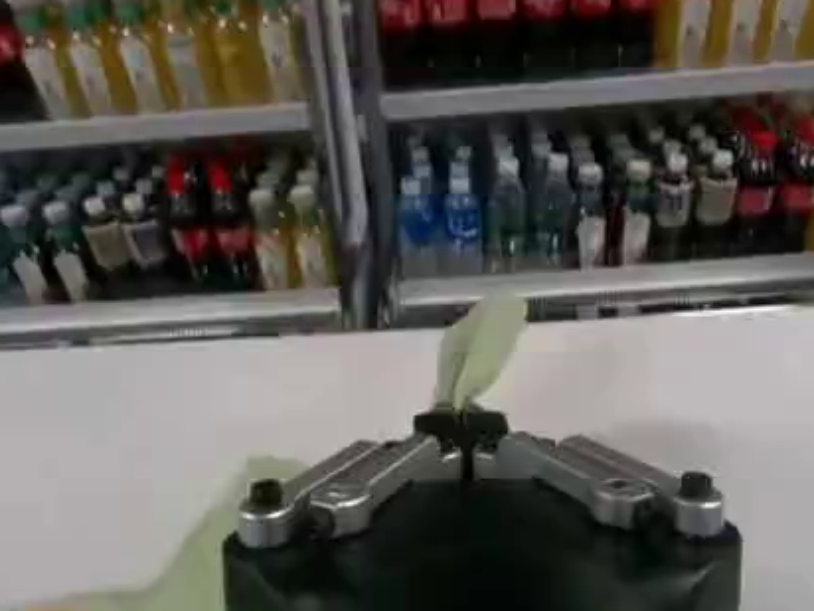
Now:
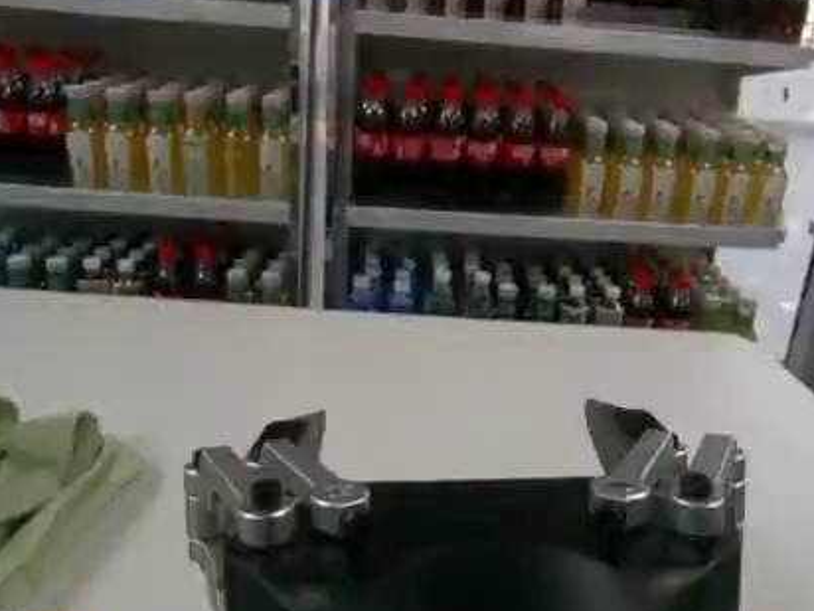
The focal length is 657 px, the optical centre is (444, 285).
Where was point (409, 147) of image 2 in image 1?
[449, 6]
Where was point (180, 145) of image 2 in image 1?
[163, 47]
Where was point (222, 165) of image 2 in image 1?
[217, 64]
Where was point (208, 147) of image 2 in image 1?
[197, 44]
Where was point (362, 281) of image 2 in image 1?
[411, 186]
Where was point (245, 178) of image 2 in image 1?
[249, 78]
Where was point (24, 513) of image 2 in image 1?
out of view
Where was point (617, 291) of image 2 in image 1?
[728, 158]
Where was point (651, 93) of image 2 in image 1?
out of view
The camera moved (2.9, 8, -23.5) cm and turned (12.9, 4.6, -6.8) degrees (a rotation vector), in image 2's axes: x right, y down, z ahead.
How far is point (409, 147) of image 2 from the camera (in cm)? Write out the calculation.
Match in image 1: (449, 6)
Lens distortion: small
Without the rotation = (449, 6) rotated by (-12.9, -4.6, 6.8) degrees = (420, 167)
Parallax in y = 167 - 147 = 20 px
Pixels from centre = 167 - 285 = -118 px
Depth = (focal length * move down - pixels from centre * move ahead) / parallax = (657 * 8 - (-118) * (-23.5)) / 20 = (5256 - 2773) / 20 = 2483 / 20 = 124.2 cm
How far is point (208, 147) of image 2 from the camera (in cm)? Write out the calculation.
Match in image 1: (197, 44)
Lens distortion: small
Without the rotation = (197, 44) rotated by (-12.9, -4.6, 6.8) degrees = (173, 167)
Parallax in x = 173 - 208 = -35 px
Pixels from centre = 173 - 444 = -271 px
Depth = (focal length * move right - pixels from centre * move ahead) / parallax = (657 * 2.9 - (-271) * (-23.5)) / (-35) = (1905.3 - 6368.5) / (-35) = -4463.2 / (-35) = 127.5 cm
